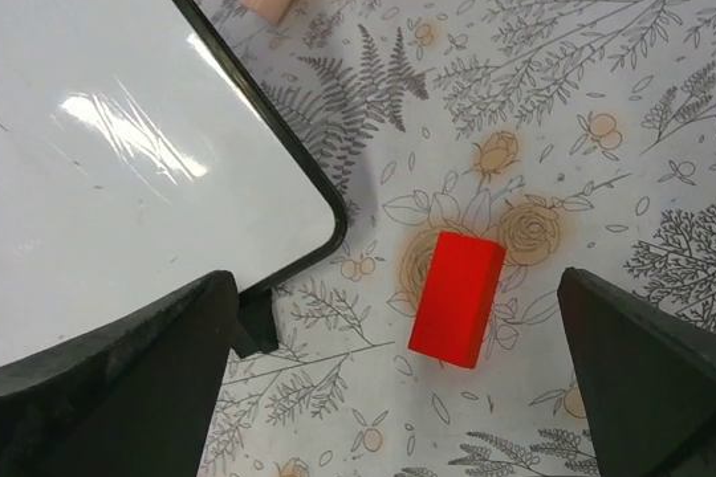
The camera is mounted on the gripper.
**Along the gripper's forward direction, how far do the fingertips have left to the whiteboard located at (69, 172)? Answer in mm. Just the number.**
96

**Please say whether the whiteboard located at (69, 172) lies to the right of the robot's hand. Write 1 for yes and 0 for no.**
0

